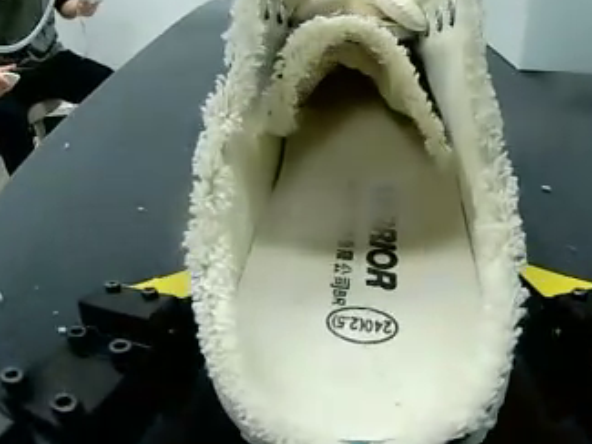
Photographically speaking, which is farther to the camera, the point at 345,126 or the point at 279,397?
the point at 345,126

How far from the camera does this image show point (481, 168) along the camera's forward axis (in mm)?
85

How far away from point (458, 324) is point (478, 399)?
0.022 m

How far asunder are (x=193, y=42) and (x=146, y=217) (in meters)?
0.283

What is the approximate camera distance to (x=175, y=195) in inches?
7.09

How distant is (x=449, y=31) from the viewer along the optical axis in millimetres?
101

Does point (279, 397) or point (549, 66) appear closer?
point (279, 397)

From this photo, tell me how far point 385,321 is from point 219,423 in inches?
2.30

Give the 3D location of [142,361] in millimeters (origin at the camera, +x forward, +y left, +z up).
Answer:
(73, 33, -30)

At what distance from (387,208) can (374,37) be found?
0.169 feet

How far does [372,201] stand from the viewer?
0.118 meters

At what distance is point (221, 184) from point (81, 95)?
144.9 cm

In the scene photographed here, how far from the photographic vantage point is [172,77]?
29.9 centimetres

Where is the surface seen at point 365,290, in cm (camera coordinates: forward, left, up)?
(9.5, -1.7, -1.8)

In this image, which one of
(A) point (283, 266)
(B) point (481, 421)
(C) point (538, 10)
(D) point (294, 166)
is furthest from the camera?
(C) point (538, 10)

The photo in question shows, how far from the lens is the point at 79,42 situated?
1479mm

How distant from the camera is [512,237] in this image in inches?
3.04

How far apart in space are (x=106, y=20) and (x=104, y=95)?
1.527m

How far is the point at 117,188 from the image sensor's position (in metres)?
0.187

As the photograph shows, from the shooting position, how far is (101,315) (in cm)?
7.8

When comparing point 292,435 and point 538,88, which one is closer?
point 292,435

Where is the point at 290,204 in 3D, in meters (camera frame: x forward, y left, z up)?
(0.120, 0.002, 0.005)

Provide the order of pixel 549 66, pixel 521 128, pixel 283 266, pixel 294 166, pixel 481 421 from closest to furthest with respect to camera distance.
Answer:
pixel 481 421 < pixel 283 266 < pixel 294 166 < pixel 521 128 < pixel 549 66
